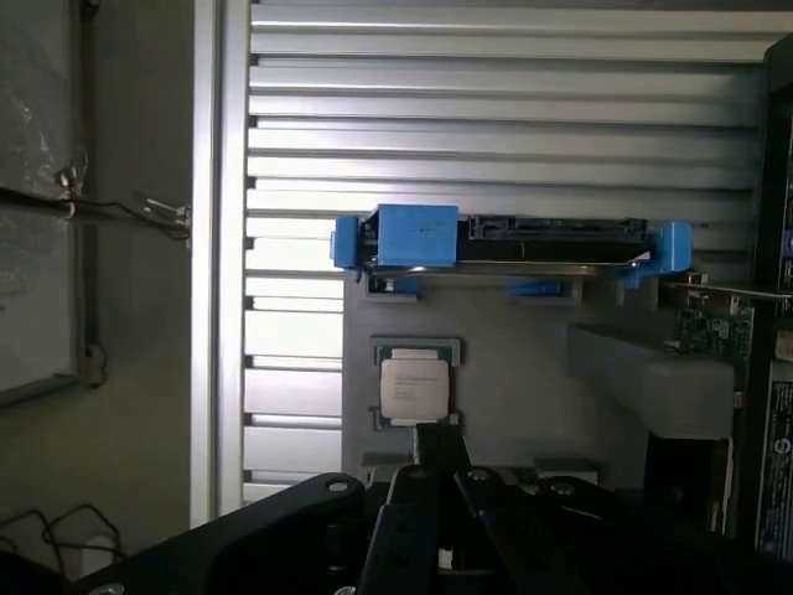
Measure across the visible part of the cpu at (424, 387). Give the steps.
Actual size ≈ 4.4 cm
Edge pixels: (379, 387), (450, 387)
Size in pixels = 450 - 379 = 71 px
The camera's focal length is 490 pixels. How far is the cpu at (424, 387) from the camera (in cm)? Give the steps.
Depth = focal length · actual size / size in pixels = 490 · 4.4 / 71 = 30.4 cm
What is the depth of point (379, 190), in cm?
31.9
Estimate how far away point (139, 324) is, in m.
1.156
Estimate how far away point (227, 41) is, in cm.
31.8
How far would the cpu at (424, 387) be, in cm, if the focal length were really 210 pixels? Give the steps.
Depth = focal length · actual size / size in pixels = 210 · 4.4 / 71 = 13.0 cm
